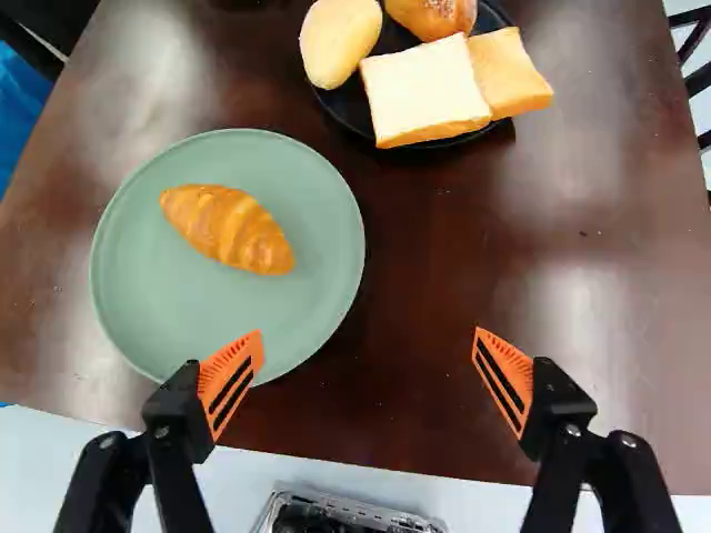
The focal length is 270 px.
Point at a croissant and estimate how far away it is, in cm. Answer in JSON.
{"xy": [223, 222], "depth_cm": 22.4}
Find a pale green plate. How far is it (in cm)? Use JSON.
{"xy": [171, 305], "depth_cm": 25.0}
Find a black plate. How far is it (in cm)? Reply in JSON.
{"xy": [344, 102], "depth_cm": 29.5}
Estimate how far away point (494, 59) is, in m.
0.280
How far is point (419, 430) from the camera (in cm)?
23.3
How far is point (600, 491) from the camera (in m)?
0.101
